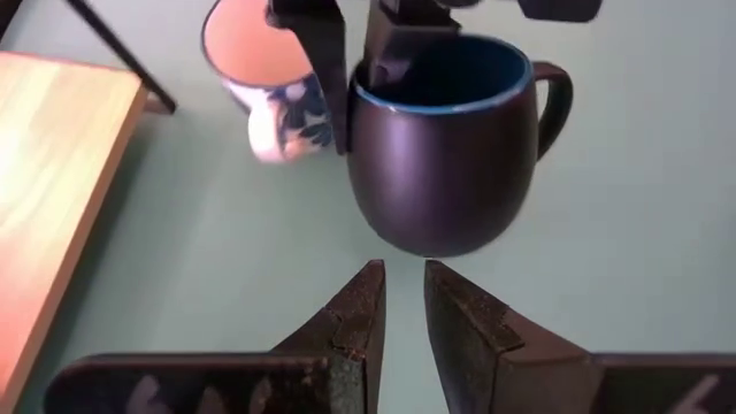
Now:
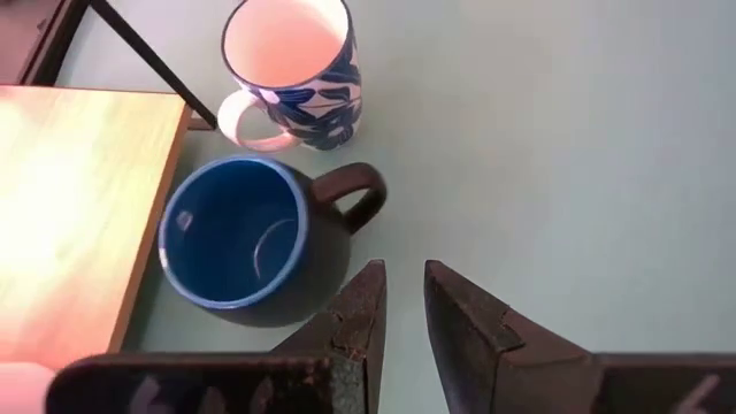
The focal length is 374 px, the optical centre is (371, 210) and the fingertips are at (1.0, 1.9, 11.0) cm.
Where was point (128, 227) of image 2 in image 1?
[66, 207]
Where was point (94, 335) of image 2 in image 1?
[14, 322]
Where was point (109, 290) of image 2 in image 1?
[37, 274]
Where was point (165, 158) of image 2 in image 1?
[113, 138]
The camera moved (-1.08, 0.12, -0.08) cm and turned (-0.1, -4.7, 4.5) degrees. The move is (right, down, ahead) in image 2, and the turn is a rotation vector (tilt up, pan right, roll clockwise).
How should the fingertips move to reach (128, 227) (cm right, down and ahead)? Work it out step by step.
In image 1: (66, 207)
Lens distortion: small, but there's too little parallax to triangulate reliably
Depth ≈ 28.0 cm
Right of the camera ≈ -18.4 cm
Down from the camera ≈ 1.2 cm
From the fingertips = (right, down, depth) - fingertips = (-18.4, 1.2, 28.0) - (1.0, 1.9, 11.0) = (-19.4, -0.7, 17.0) cm
Between the fingers? no
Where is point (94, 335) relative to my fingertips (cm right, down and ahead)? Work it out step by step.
In image 1: (14, 322)
Lens distortion: small
With the camera's turn undone = (14, 322) rotated by (0.1, 4.7, -4.5) degrees = (78, 338)
Shift in x = 78 - 94 = -16 px
Pixels from centre = 78 - 371 = -293 px
Depth = (focal length · move right - pixels from centre · move ahead) / shift = (374 · (-1.08) - (-293) · (-0.08)) / (-16) = (-403.92 - 23.44) / (-16) = -427.36 / (-16) = 26.7 cm
Right of the camera ≈ -20.0 cm
Down from the camera ≈ 9.0 cm
From the fingertips = (right, down, depth) - fingertips = (-20.0, 9.0, 26.7) - (1.0, 1.9, 11.0) = (-21.0, 7.1, 15.7) cm
Between the fingers? no
